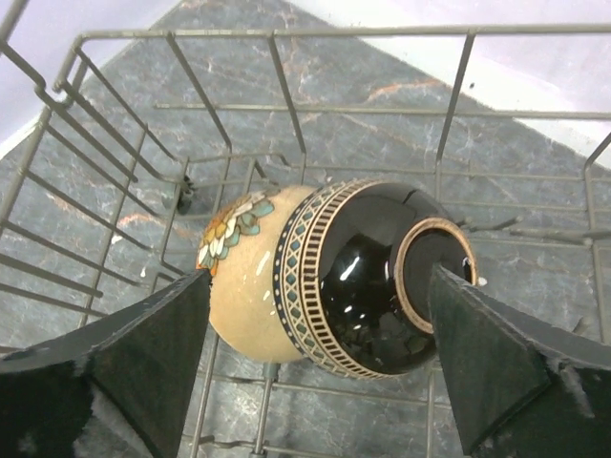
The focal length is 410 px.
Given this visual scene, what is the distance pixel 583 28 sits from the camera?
0.20m

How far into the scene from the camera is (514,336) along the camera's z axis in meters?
0.08

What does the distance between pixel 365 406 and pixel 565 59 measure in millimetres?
328

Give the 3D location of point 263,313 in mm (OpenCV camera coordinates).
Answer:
(-22, 45, 218)

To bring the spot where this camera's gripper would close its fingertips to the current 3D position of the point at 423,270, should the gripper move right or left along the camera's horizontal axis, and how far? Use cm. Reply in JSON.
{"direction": "right", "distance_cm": 4.9}

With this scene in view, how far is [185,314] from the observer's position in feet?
0.35

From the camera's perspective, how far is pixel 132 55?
488 mm

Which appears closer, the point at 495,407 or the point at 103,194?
the point at 495,407

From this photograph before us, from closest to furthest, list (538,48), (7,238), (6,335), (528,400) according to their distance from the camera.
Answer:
(528,400)
(538,48)
(6,335)
(7,238)

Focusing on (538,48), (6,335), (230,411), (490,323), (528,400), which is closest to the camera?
(528,400)

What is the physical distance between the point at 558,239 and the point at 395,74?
22.1 centimetres

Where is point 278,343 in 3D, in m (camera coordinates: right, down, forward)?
(-0.015, 0.063, 0.230)

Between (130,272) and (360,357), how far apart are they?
0.26 metres

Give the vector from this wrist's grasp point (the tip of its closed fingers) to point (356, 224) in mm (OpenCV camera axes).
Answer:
(19, -19, 42)

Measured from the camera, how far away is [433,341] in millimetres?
120

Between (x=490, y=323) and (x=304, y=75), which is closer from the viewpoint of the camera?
(x=490, y=323)

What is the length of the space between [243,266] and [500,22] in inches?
12.32

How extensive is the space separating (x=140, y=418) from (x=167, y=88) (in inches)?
17.20

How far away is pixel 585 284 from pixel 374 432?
0.20 metres

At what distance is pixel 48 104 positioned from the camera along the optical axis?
0.23 m

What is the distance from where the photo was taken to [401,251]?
7.14 inches

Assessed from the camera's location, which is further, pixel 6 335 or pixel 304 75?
pixel 304 75

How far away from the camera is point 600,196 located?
332 mm

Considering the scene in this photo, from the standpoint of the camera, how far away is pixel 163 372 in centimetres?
9.2

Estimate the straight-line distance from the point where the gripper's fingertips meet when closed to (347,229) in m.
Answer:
0.05

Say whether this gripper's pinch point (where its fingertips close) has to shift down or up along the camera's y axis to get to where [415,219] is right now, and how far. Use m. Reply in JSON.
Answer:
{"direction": "up", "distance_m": 0.021}

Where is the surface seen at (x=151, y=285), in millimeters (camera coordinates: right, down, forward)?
(-119, 44, 324)
